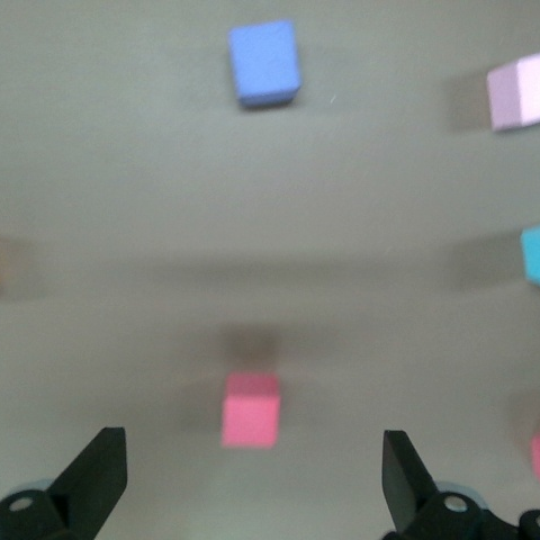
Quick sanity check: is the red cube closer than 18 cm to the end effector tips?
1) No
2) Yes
1
